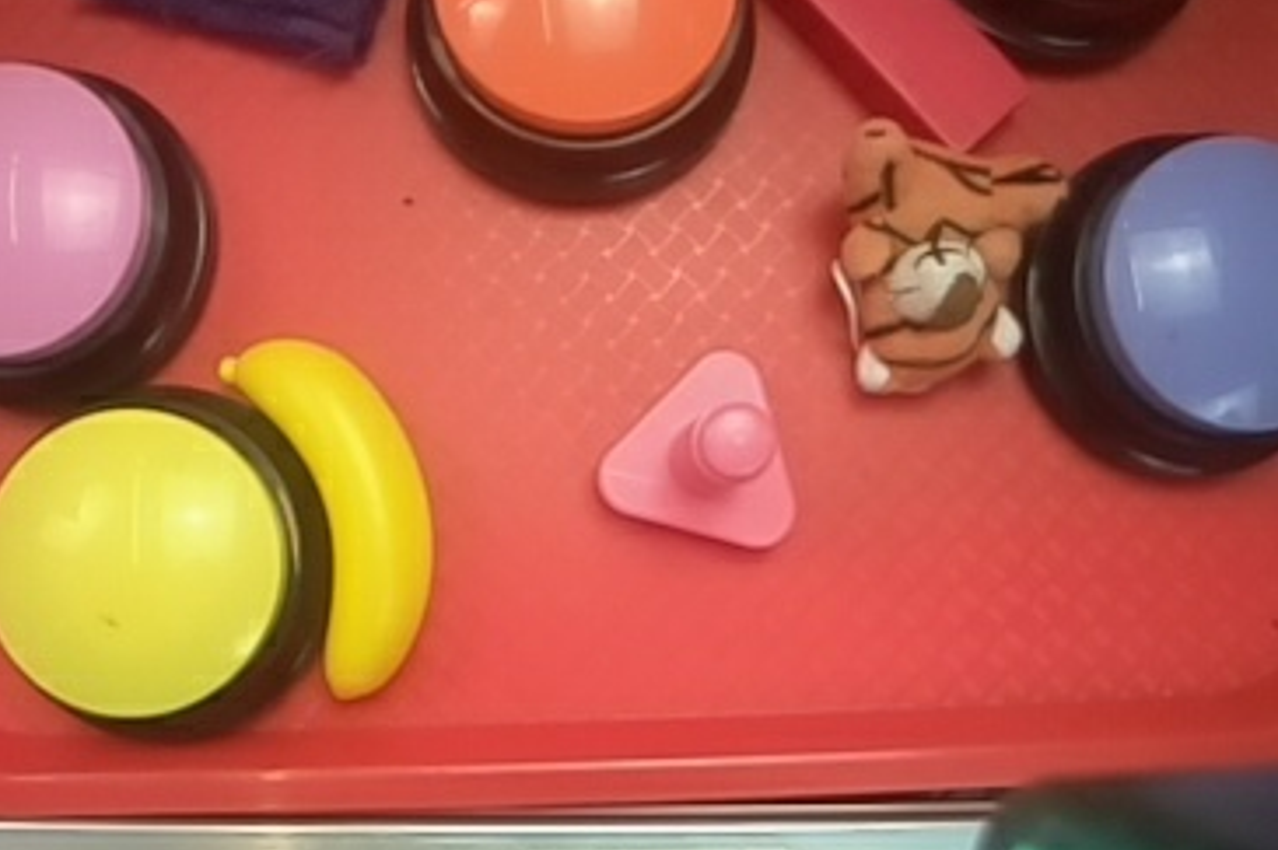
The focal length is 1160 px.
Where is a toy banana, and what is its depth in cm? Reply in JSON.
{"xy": [355, 501], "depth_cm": 27.1}
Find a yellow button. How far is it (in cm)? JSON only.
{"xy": [145, 561], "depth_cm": 25.6}
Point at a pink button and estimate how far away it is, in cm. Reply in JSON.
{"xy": [19, 215], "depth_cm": 25.9}
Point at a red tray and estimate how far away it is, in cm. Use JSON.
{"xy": [1073, 638], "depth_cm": 29.4}
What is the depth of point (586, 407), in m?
0.292
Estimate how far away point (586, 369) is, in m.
0.293
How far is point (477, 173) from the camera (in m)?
0.293
